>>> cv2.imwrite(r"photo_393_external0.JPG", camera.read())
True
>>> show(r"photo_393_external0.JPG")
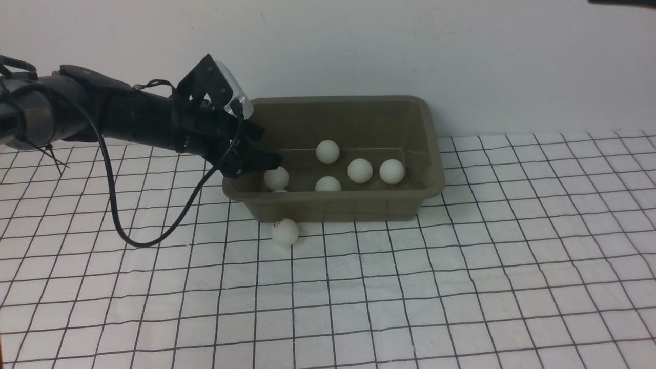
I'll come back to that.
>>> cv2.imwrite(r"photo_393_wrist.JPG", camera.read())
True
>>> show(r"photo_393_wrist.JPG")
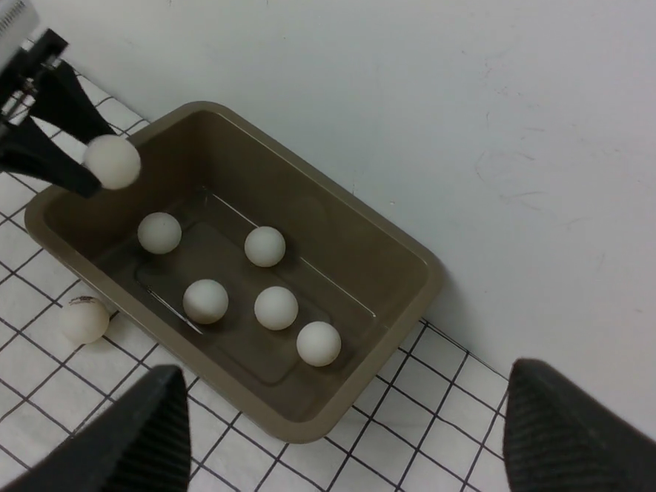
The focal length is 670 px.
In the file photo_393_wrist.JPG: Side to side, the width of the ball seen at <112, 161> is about four centimetres.
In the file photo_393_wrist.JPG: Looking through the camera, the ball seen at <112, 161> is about forty-nine centimetres away.
